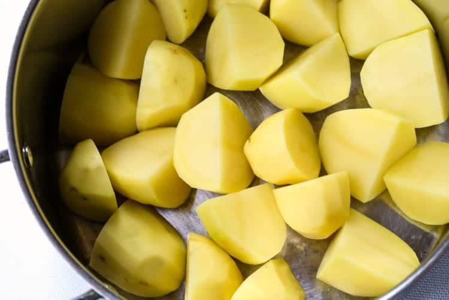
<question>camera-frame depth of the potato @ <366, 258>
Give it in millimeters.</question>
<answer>369</answer>
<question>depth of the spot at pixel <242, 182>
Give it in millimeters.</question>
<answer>396</answer>
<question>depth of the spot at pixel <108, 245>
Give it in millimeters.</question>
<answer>381</answer>
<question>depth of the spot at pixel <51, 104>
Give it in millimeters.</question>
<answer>410</answer>
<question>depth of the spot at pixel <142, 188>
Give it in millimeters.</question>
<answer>385</answer>
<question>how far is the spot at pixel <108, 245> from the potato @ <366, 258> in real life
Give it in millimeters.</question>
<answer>125</answer>
